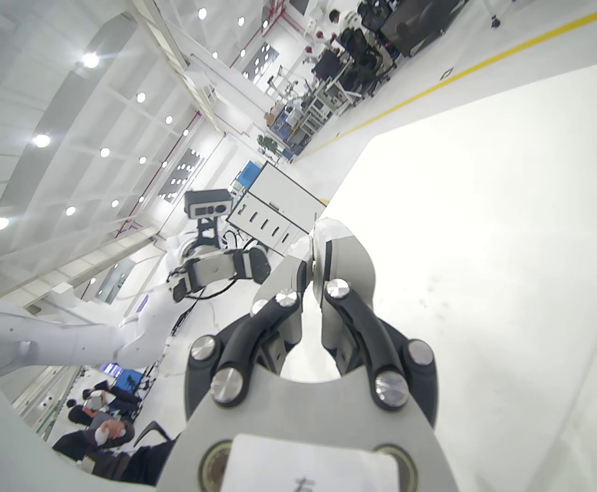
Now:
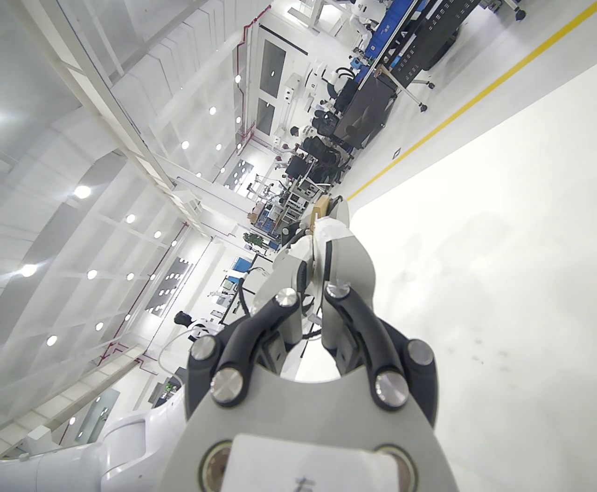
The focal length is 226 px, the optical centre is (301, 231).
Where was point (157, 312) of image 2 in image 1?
[169, 199]
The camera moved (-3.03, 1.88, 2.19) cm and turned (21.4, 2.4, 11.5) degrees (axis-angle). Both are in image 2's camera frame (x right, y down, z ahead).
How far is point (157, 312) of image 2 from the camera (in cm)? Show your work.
Match in image 1: (169, 199)
Lens distortion: too large to triangulate
Estimated depth ~ 659.4 cm
